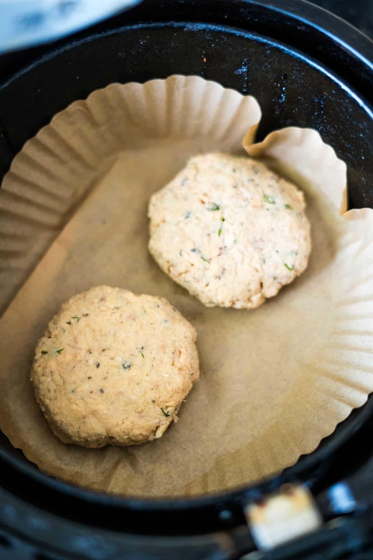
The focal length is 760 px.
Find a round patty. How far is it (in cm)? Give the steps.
Location: (113, 366)
Edges: (46, 415), (186, 319)
Size in the image = √((186 - 46)² + (415 - 319)²) = 170 px
True size ≈ 8.8 cm
Depth = focal length · true size / size in the image = 760 · 8.8 / 170 = 39.3 cm
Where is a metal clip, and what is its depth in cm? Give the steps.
Location: (282, 516)
Edges: (250, 531), (315, 502)
Size in the image = √((315 - 250)² + (531 - 502)²) = 71 px
True size ≈ 2.8 cm
Depth = focal length · true size / size in the image = 760 · 2.8 / 71 = 30.0 cm
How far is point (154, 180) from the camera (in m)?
0.467
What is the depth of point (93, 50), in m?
0.401
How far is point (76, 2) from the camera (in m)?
0.279
